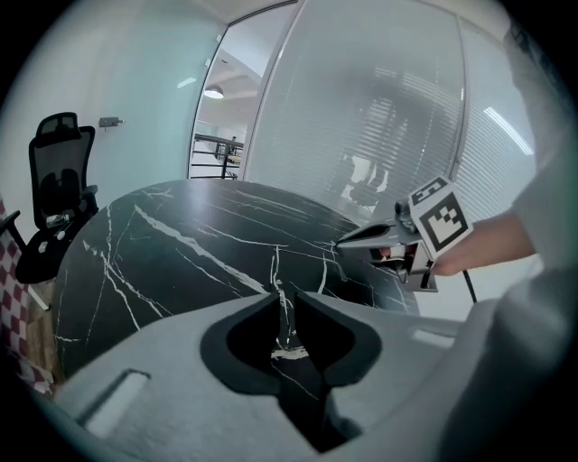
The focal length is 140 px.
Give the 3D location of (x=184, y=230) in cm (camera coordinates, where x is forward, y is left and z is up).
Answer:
(21.1, 18.8, -0.2)

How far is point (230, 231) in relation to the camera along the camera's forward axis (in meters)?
0.254

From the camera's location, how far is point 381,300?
196mm

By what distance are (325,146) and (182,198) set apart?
25.74 inches

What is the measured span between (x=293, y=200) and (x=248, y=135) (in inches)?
23.28

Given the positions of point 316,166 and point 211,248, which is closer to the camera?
point 211,248

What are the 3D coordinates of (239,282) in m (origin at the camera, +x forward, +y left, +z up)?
(0.163, 0.063, -0.069)

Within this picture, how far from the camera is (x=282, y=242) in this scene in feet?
0.895

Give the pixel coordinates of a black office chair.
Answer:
(53, 198)

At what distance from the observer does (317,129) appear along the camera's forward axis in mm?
601

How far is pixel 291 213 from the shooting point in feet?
1.401

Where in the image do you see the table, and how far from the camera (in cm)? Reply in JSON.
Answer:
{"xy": [305, 236], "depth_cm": 32.2}

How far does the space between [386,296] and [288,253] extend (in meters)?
0.202

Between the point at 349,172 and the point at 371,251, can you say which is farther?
the point at 349,172

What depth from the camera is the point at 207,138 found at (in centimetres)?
149.2

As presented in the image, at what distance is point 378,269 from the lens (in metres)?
0.281

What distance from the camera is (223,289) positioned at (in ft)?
0.484

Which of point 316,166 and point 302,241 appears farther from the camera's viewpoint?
point 316,166

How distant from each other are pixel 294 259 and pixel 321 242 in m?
0.110
